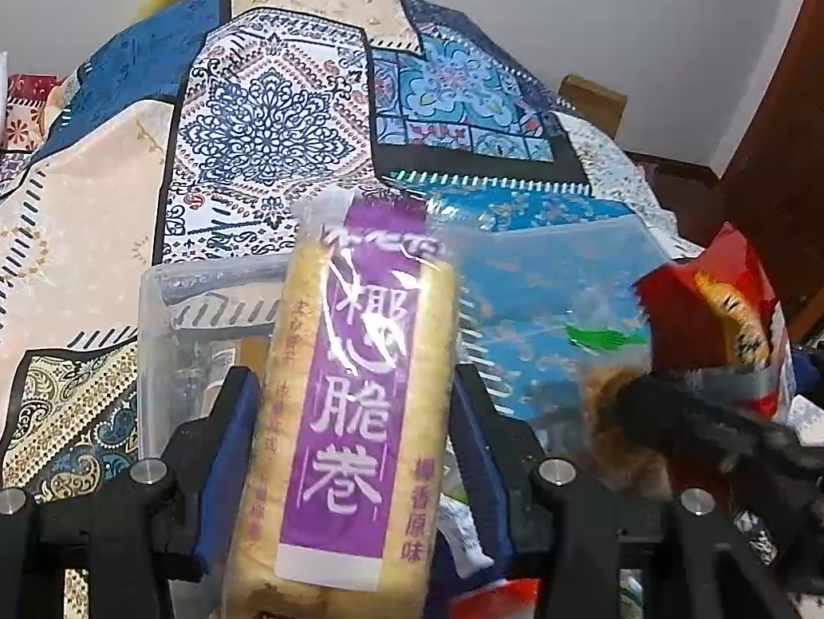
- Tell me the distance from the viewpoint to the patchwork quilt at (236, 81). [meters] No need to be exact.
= 0.40
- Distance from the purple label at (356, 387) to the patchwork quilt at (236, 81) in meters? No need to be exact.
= 0.36
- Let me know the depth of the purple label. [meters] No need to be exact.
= 0.10
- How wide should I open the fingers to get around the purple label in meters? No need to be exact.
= 0.02
